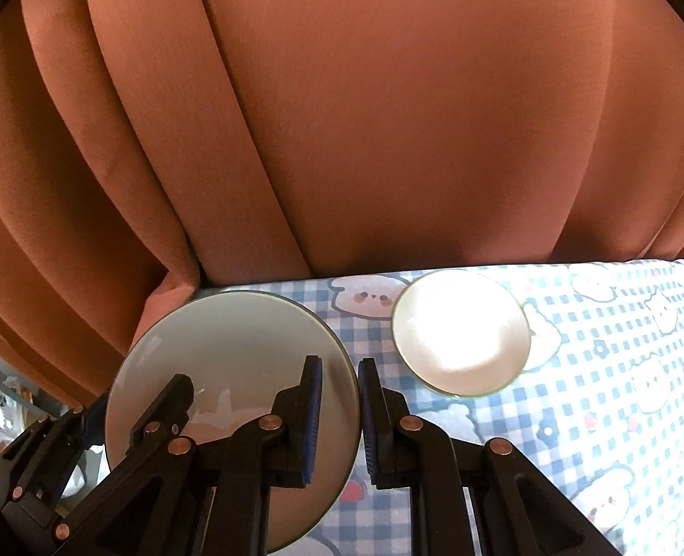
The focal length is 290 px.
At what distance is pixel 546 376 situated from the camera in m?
0.245

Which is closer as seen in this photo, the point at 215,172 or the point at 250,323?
the point at 250,323

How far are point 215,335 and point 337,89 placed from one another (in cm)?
19.1

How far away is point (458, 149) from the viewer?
0.761 feet

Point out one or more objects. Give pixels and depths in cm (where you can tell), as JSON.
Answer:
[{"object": "white bowl", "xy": [462, 331], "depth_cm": 26.4}, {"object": "rust curtain", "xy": [364, 120], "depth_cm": 21.2}, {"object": "checkered tabletop", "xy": [602, 395]}]

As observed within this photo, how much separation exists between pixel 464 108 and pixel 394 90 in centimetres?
6.2

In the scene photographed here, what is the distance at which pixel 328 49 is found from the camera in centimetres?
16.3

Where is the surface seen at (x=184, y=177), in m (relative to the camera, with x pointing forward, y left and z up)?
(0.218, 0.136, 0.089)

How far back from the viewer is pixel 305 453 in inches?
2.54

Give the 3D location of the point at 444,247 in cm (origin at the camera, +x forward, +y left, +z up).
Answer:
(33.5, -12.2, 3.8)

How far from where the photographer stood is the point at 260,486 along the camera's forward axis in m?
0.051

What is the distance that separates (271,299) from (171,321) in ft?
0.187

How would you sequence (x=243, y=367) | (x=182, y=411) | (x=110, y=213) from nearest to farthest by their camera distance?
(x=182, y=411) → (x=243, y=367) → (x=110, y=213)

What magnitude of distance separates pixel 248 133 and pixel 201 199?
0.248 feet

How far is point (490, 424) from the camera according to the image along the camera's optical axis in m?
0.224

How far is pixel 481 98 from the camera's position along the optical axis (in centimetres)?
19.0

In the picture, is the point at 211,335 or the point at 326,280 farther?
the point at 326,280

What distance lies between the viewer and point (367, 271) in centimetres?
37.1
